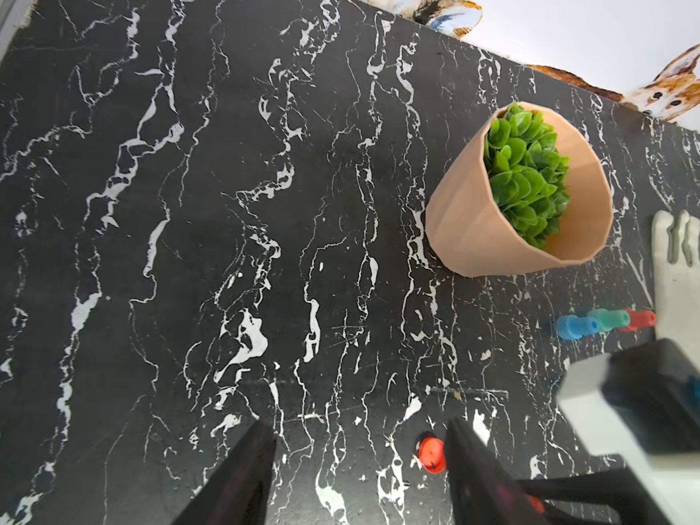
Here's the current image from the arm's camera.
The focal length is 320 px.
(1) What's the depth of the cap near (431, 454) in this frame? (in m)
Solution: ~0.291 metres
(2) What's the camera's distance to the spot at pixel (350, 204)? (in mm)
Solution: ~332 millimetres
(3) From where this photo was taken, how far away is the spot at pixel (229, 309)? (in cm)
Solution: ~27.7 centimetres
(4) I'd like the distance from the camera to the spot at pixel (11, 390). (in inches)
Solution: ~9.0 inches
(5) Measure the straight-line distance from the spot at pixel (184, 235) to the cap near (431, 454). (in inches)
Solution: ~11.2 inches
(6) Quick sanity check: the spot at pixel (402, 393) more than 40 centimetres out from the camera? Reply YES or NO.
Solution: NO
